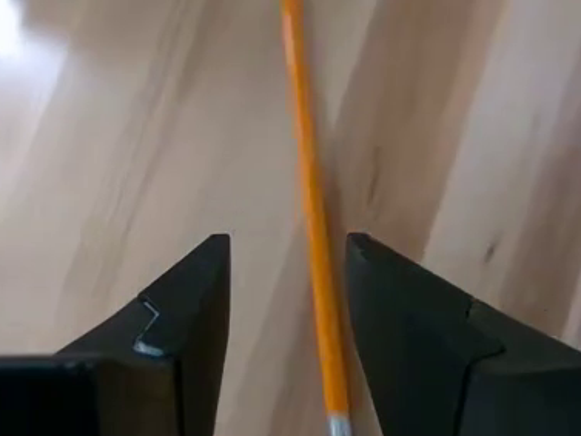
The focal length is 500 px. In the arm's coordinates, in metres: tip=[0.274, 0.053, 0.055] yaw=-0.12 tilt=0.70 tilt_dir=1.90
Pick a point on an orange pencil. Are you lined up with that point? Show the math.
Orange pencil: at (305, 185)
Going straight down, the gripper lands at: (352, 278)
Error right in the picture ≈ -0.014 m
Error up in the picture ≈ 0.033 m
Picture right, in the arm's axes = (cos(yaw), sin(yaw)) = (cos(-0.12), sin(-0.12)) = (0.993, -0.120)
Picture up, in the arm's axes = (-sin(yaw), cos(yaw)) = (0.120, 0.993)
Move = error right × picture right + error up × picture up = -0.014 × (0.993, -0.120) + 0.033 × (0.120, 0.993) = (-0.010, 0.034) m
Target = tip + move = (0.274, 0.053) + (-0.010, 0.034) = (0.264, 0.087) m
Length of the move = √((-0.010)² + 0.034²) = 0.035 m
Lined up (within 0.02 m)? 0.035 ≥ 0.02, so no
